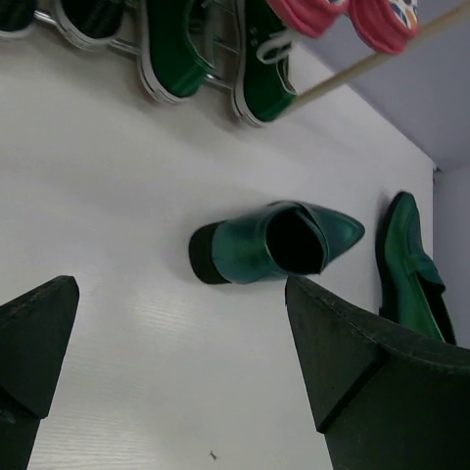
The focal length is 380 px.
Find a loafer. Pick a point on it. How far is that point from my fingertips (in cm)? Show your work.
Where the fingertips would meet: at (180, 282), depth ≈ 14.9 cm
Loafer: at (281, 240), depth ≈ 46.7 cm
Ahead = object depth − fingertip depth = 46.7 − 14.9 = 31.8 cm
Right of the fingertips ≈ 11.0 cm
Down from the fingertips ≈ -1.7 cm
Total distance = √(ahead² + right² + down²) = √(31.8² + 11.0² + (-1.7)²) = 33.7 cm
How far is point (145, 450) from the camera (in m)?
0.385
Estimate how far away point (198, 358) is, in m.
0.436
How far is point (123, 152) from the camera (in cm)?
41.4
